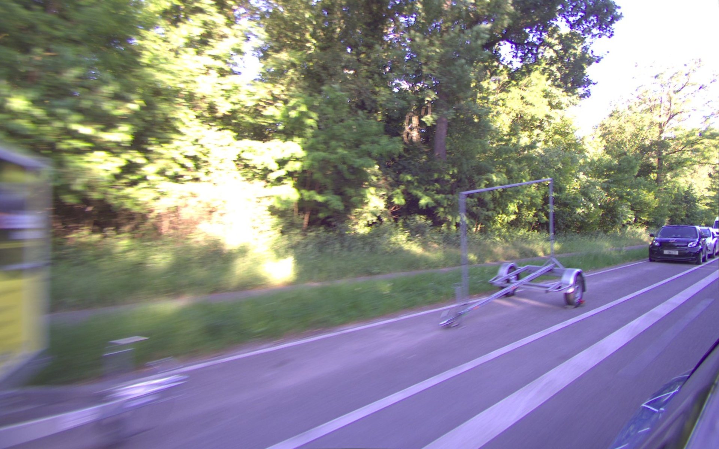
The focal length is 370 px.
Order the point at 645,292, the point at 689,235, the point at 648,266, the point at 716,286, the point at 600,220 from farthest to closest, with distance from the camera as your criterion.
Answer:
the point at 600,220
the point at 689,235
the point at 648,266
the point at 716,286
the point at 645,292

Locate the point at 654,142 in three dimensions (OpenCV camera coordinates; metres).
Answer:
(34.06, -8.46, 42.23)

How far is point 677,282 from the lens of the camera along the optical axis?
9562 millimetres

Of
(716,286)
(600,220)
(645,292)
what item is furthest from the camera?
(600,220)

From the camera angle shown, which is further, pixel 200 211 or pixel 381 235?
pixel 381 235

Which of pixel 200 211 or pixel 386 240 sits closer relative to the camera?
pixel 200 211

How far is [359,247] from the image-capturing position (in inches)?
493

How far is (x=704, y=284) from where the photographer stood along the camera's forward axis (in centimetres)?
929

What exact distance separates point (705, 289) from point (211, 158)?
13566mm

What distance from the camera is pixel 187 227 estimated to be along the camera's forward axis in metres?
10.2

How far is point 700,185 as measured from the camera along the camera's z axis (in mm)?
57724

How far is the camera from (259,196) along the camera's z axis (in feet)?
37.9

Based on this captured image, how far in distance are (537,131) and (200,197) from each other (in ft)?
105

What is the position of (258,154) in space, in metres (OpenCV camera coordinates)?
(-2.89, -1.90, 11.20)

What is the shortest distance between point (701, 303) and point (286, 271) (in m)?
8.55

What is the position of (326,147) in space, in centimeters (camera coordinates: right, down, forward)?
(-100, -247, 1315)

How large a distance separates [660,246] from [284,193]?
15.3 m

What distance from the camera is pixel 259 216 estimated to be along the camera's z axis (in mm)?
11519

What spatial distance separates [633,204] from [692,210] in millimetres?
22097

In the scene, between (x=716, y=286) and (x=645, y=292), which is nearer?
(x=645, y=292)

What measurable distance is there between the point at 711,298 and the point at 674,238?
31.3ft

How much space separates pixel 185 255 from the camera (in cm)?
907

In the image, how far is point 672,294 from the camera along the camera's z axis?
790 centimetres
